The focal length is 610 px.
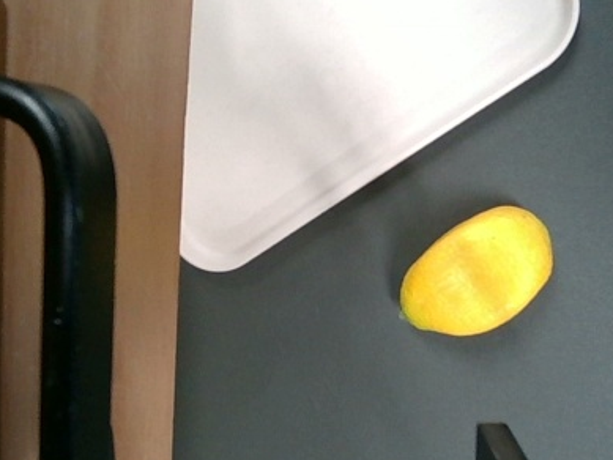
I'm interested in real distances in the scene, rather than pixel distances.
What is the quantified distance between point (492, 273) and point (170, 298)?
17.0 centimetres

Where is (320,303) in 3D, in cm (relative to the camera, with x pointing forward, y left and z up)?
(37.1, -0.9, -4.5)

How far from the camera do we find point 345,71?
0.350 meters

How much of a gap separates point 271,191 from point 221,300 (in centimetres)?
7.8

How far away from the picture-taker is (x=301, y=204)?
0.365 m

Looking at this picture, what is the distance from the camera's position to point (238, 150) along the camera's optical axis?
1.223ft

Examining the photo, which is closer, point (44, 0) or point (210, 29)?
point (44, 0)

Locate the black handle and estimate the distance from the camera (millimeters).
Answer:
(70, 304), 99 millimeters

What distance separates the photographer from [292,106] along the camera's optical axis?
14.20 inches

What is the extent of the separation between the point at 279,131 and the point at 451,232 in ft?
0.395

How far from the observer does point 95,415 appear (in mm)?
107

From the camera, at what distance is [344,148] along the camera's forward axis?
35.5 cm

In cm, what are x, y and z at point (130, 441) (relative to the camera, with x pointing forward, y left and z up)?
(18.3, 5.3, -6.3)

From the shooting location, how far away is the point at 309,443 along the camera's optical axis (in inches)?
15.02

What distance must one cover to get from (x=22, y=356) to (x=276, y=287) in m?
0.241

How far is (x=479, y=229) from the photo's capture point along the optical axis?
1.004ft

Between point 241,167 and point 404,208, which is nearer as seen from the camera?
point 404,208

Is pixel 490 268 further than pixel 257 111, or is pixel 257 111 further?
pixel 257 111
